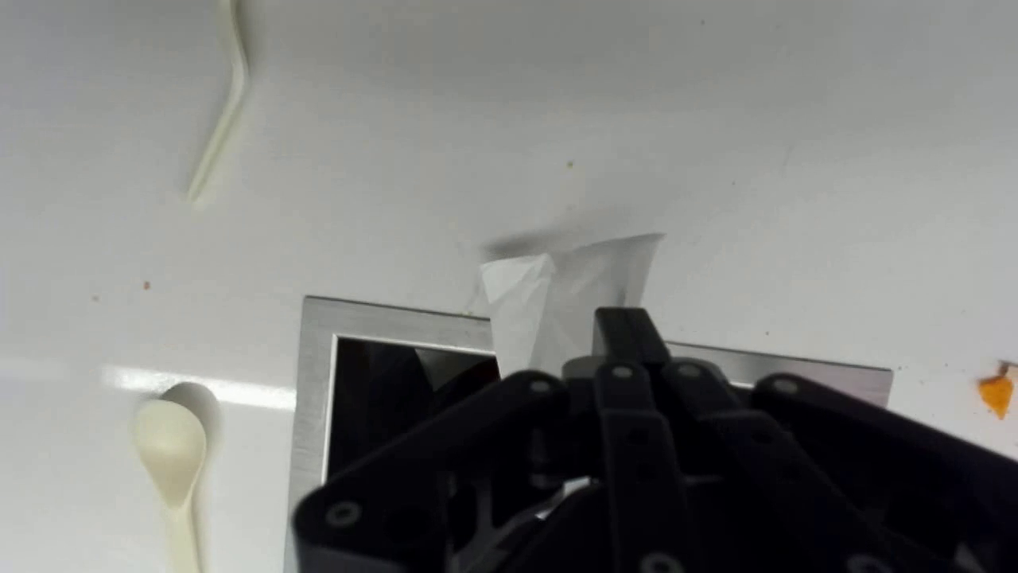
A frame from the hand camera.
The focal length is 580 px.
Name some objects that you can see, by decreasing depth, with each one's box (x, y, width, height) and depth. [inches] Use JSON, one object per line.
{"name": "white plastic spoon", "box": [134, 400, 73, 173], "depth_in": 11.4}
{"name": "silver metal tray", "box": [285, 297, 608, 276], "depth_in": 11.2}

